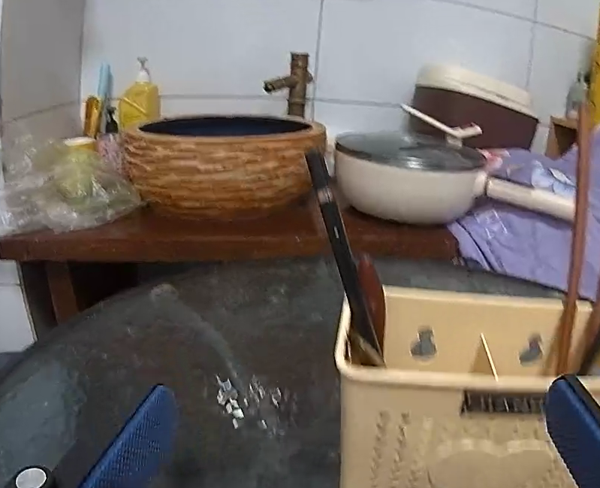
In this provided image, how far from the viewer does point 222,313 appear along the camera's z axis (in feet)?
1.652

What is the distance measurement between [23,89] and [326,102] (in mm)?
702

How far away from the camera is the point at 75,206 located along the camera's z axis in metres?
0.732

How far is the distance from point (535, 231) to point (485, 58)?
0.610 meters

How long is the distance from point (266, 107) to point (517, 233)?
25.88 inches

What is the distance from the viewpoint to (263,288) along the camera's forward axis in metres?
0.565

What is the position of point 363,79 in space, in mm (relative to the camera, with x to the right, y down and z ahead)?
(151, -408, 1085)

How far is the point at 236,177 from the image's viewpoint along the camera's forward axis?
71.0 cm

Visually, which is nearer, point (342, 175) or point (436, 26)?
point (342, 175)

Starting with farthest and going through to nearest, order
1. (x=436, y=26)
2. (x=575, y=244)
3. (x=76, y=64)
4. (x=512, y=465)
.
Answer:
(x=436, y=26) → (x=76, y=64) → (x=575, y=244) → (x=512, y=465)

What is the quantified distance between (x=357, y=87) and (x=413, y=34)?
20.3 cm

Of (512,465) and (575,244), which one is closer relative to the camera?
(512,465)

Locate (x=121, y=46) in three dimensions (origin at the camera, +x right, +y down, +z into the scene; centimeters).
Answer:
(-44.7, -47.3, 99.0)

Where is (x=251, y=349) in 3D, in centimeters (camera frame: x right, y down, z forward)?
(-4.9, 10.2, 44.1)

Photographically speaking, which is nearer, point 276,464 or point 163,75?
point 276,464

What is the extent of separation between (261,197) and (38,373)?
463 mm

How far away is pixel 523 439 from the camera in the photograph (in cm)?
16.4

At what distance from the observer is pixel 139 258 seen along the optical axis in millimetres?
699

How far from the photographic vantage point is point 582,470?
7.9 centimetres

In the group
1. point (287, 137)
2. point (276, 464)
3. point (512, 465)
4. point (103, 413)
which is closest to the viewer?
point (512, 465)

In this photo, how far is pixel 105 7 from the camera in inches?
37.32

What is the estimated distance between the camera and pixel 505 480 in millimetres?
173

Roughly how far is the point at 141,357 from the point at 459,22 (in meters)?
1.083
